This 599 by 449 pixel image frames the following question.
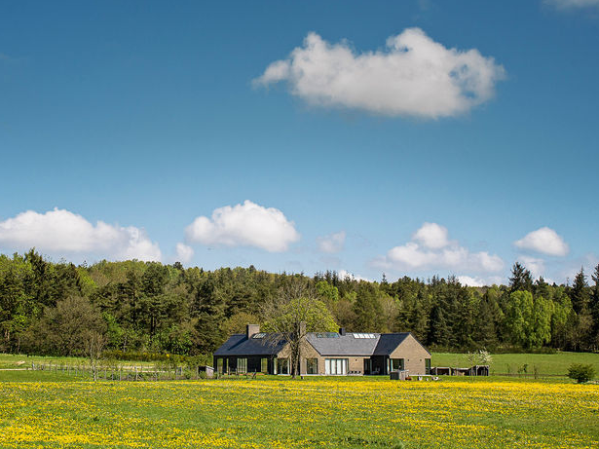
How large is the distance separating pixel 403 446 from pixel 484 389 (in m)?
43.4

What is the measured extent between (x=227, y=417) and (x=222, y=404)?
25.6ft

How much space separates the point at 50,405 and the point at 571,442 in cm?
2204

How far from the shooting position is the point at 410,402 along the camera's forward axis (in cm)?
4737

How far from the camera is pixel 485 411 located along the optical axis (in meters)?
42.1

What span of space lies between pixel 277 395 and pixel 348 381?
30995 mm

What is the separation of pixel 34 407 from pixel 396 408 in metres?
20.0

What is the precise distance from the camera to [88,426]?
87.4 feet

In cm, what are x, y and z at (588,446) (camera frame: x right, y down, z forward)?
(967, 758, 2765)

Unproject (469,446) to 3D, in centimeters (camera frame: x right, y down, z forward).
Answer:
(547, 740, 2631)

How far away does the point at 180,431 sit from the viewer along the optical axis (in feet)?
86.3

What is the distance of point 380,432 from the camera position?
29138 millimetres

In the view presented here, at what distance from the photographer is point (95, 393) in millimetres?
43481

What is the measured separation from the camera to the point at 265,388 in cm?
6055

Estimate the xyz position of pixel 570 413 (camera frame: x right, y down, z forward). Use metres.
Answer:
(13.85, 9.86, 42.07)

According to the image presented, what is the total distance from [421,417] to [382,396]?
15328mm

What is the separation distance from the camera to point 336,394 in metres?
54.6

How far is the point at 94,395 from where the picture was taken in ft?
137
